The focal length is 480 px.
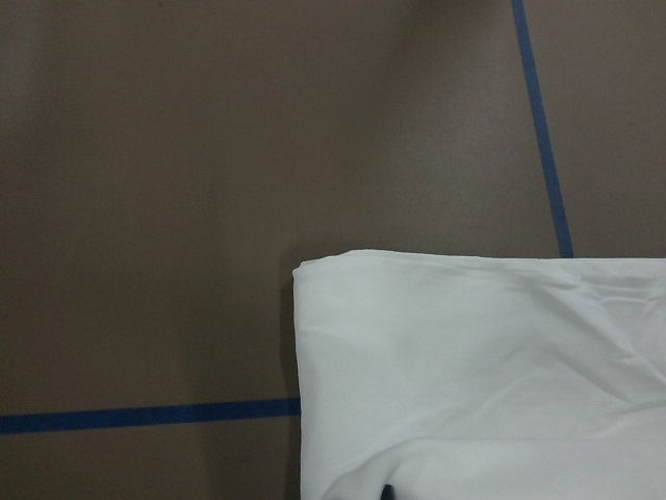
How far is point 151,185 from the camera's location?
1.033 ft

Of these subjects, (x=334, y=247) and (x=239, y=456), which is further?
(x=334, y=247)

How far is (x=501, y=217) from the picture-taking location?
1.088 ft

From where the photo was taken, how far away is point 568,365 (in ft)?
0.99

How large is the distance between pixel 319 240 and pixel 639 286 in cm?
21.6

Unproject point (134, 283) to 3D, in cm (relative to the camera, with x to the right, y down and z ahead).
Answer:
(-12.2, 1.9, 29.6)

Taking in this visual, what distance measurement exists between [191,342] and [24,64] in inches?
8.95

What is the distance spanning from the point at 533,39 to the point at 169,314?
337 mm

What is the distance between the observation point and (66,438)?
269mm

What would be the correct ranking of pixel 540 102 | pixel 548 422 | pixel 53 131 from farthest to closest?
1. pixel 540 102
2. pixel 53 131
3. pixel 548 422

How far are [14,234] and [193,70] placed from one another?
0.16m

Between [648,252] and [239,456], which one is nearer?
[239,456]

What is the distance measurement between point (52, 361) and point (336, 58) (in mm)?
273

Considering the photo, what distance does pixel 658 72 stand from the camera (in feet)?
1.25

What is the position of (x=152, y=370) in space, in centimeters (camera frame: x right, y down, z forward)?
(-10.6, 6.8, 28.2)

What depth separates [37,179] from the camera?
0.31m

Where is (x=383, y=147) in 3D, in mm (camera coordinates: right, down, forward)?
(35, -74, 338)

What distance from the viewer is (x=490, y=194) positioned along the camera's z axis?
33.6 cm

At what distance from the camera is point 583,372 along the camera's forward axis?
30.2 cm

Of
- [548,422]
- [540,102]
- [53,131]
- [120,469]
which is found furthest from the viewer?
[540,102]

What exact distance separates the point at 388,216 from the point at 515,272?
90mm

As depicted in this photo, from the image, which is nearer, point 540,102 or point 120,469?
point 120,469

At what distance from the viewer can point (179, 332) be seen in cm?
29.0
